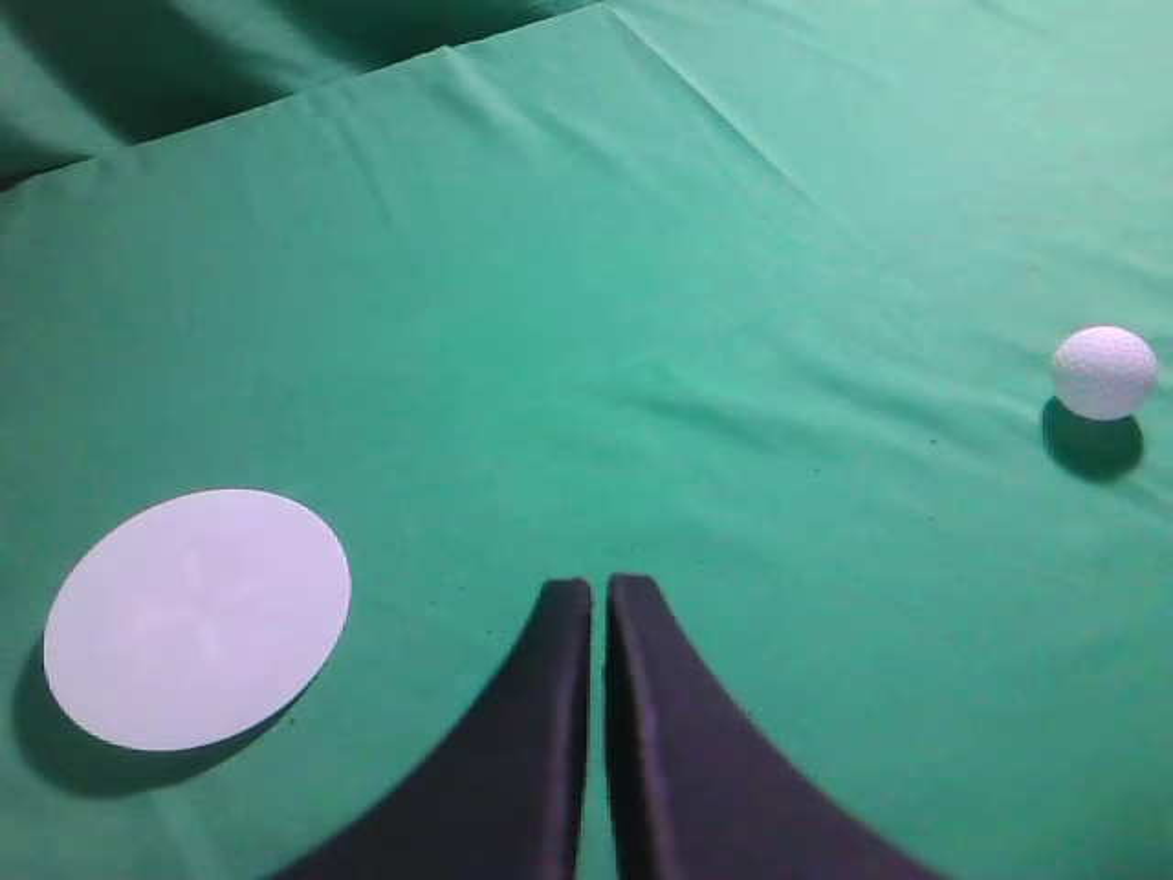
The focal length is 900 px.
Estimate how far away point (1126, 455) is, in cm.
38.2
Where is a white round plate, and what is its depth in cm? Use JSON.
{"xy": [202, 615], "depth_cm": 37.3}
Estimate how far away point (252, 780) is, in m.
0.334
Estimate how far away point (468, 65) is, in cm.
66.8
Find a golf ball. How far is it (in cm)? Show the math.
Location: (1106, 367)
Endpoints: (1106, 327), (1106, 418)
Span in the image = 418 - 327 = 91 px
Actual span ≈ 3.9 cm
Depth = focal length · actual span / span in the image = 900 · 3.9 / 91 = 38.6 cm
